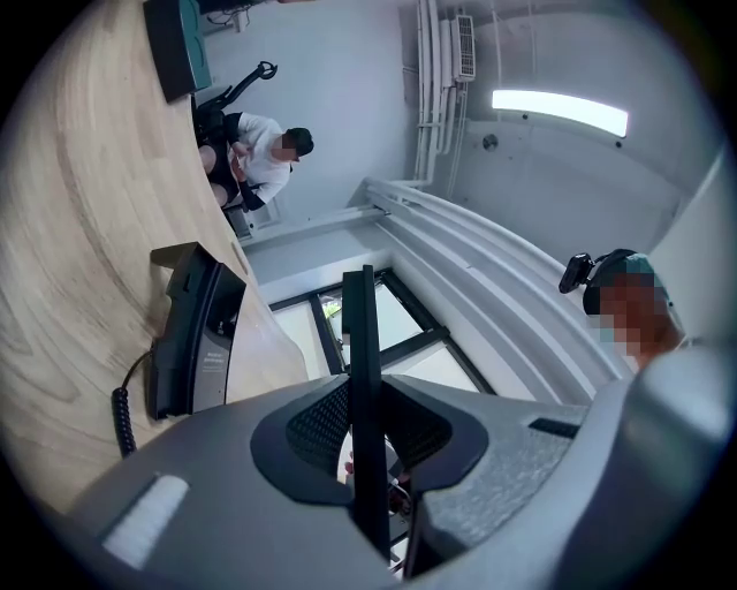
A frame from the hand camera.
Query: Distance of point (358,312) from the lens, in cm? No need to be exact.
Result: Depth: 11 cm.
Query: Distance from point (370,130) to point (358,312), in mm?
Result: 2656 mm
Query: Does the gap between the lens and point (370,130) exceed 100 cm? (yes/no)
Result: Yes
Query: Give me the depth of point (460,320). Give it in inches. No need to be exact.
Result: Approximately 45 in.
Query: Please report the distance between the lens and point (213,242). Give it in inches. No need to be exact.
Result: The camera is 13 in from point (213,242).
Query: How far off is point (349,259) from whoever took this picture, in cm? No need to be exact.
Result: 163 cm, roughly.
